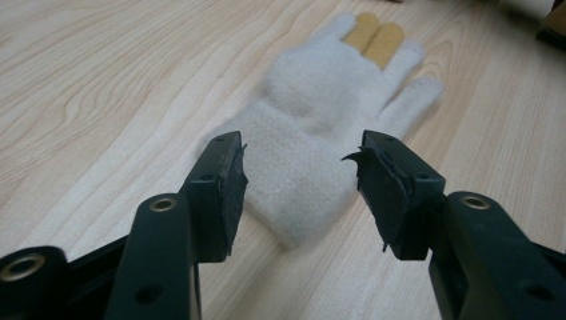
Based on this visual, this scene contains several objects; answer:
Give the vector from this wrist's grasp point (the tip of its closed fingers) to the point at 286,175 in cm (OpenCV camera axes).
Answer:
(-0.3, 1.3, 4.5)

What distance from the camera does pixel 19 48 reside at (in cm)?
18.4

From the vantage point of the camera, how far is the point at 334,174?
0.159 metres

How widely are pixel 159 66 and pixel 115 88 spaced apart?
32 millimetres

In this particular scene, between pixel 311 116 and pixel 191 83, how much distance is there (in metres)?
0.084

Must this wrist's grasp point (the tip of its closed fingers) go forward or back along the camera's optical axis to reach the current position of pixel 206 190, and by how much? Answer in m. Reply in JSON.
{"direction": "back", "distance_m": 0.032}

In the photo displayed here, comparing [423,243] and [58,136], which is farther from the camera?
[58,136]

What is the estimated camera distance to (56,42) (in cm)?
19.1

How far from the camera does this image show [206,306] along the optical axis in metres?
0.128

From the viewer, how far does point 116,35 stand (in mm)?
202

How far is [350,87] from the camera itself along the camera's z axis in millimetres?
185

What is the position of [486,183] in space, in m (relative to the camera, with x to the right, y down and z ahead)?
(0.130, 0.015, 0.184)

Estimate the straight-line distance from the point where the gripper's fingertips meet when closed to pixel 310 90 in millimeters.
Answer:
68

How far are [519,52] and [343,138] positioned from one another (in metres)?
0.211

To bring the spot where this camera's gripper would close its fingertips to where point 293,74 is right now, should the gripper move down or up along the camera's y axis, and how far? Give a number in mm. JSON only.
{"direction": "up", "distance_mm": 44}

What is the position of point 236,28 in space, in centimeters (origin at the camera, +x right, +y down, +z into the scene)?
(-3.6, -10.2, 22.4)

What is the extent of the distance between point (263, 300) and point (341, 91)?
0.124 meters

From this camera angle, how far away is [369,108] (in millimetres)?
190

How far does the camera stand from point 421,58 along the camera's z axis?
0.753 ft

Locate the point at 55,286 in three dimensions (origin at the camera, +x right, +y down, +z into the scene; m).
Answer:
(-0.042, 0.023, 0.053)

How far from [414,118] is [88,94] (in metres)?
0.207

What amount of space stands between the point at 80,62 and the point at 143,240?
0.589ft

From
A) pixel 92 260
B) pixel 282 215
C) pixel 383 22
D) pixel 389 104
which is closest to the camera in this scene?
pixel 92 260

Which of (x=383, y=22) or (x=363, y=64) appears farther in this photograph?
(x=383, y=22)

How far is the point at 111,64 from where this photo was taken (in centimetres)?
18.8

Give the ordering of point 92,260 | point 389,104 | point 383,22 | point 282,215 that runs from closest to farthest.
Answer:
1. point 92,260
2. point 282,215
3. point 389,104
4. point 383,22

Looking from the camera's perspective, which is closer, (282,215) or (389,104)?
(282,215)
